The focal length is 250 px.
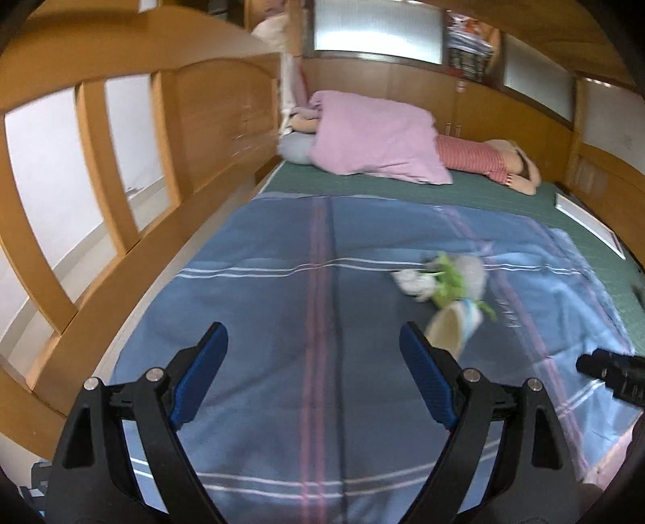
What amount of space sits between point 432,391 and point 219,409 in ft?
0.712

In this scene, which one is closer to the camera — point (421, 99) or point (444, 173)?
point (444, 173)

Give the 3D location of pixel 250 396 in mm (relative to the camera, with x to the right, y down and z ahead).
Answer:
(-64, 142, 221)

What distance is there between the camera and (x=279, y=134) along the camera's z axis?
88.2 cm

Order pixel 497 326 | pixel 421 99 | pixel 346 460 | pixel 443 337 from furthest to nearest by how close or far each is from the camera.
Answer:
pixel 421 99 → pixel 497 326 → pixel 443 337 → pixel 346 460

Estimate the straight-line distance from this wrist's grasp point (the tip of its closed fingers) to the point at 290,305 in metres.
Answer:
0.199

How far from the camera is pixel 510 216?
1.886ft

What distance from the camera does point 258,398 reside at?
0.721 ft

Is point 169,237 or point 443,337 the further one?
point 169,237

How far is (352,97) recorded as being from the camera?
32.30 inches

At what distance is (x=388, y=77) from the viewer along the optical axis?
3.242 feet

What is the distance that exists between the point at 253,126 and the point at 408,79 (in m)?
0.933

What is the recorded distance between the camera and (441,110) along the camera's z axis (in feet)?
3.386

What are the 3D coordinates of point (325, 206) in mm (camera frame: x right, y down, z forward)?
(28, -118, 558)

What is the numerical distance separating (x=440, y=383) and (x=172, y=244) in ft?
1.316

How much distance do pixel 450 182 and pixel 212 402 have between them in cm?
88.9

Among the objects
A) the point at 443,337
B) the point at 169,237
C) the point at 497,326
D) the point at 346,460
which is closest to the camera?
the point at 346,460

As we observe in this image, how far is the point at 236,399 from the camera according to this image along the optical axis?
8.52 inches

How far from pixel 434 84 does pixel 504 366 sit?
4.431ft

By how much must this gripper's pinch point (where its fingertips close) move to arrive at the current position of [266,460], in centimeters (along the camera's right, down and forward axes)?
(-4.2, 14.9, 3.6)

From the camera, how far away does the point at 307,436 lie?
7.47 inches

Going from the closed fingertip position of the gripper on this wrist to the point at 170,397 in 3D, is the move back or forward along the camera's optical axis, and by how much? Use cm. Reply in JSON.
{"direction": "back", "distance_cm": 7.0}

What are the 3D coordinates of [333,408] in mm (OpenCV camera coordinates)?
(21, 150, 215)

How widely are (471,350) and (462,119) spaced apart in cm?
133.6

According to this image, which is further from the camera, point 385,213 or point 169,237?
point 385,213

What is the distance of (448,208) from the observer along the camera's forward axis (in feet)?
1.919

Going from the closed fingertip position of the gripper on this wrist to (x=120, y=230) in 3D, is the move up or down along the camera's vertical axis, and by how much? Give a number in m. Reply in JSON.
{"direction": "up", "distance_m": 0.070}
